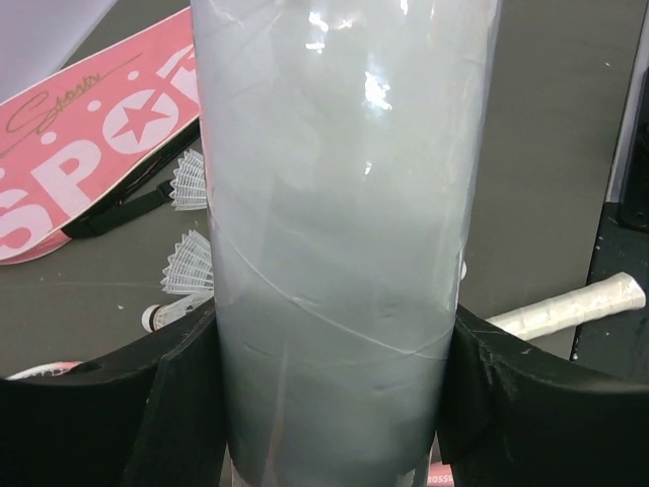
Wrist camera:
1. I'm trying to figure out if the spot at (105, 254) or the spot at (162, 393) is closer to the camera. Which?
The spot at (162, 393).
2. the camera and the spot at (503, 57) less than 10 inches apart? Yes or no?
No.
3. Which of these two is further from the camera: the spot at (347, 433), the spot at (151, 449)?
The spot at (347, 433).
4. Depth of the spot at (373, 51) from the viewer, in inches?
2.7 inches.
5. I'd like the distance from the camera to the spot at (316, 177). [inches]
2.9 inches.
